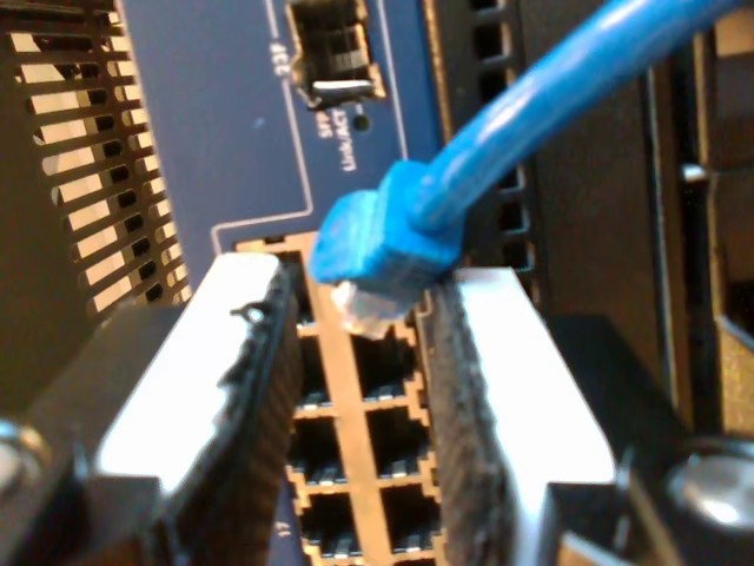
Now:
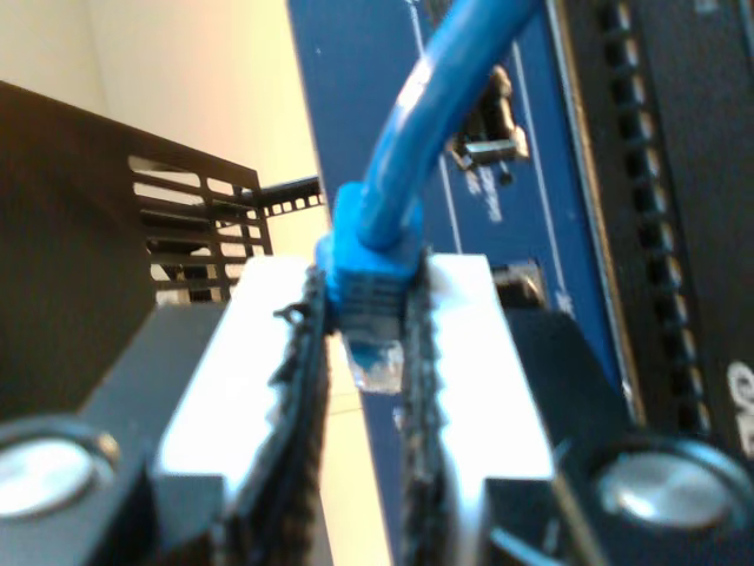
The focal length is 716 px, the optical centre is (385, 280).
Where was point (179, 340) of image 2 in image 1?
moved
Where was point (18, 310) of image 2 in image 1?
out of view
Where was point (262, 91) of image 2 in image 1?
out of view
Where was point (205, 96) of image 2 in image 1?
out of view
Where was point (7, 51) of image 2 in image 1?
out of view
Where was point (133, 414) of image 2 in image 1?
on the gripper
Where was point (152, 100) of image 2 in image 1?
out of view
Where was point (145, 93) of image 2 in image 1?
out of view
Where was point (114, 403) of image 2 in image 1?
on the gripper
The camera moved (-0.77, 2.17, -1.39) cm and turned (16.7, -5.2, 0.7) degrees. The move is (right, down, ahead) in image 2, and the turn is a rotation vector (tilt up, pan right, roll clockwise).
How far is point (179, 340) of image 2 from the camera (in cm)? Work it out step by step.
Same point in image 1: it moved, so can't triangulate
Estimated depth ≈ 8.2 cm
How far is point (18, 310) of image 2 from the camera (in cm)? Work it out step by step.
Same point in image 1: out of view, so can't triangulate
Estimated depth ≈ 28.5 cm
